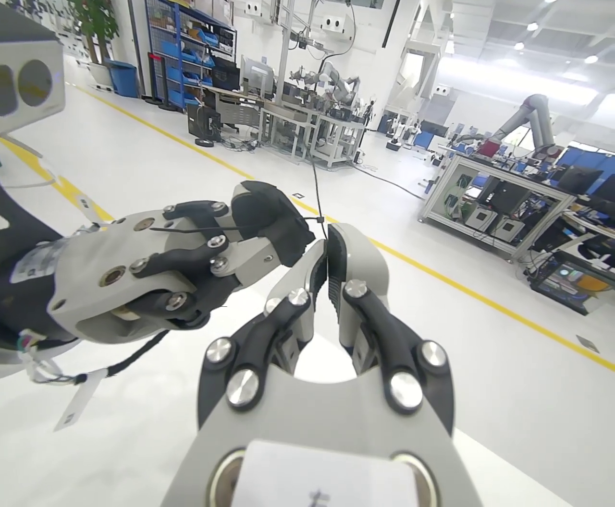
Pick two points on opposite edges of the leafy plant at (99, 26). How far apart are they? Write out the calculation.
Physical span ≈ 66.6 cm
Opposite edges: (81, 32), (115, 21)
Apparent span = √((115 - 81)² + (32 - 21)²) = 36 px
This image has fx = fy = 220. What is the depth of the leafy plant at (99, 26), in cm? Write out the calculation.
Distance = focal length · physical span / apparent span = 220 · 66.6 / 36 = 407.0 cm
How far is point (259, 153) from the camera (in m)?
3.661
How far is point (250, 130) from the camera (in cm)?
462.8
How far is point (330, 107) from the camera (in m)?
3.726
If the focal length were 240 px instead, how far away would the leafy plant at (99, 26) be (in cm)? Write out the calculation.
Distance = focal length · physical span / apparent span = 240 · 66.6 / 36 = 444.0 cm
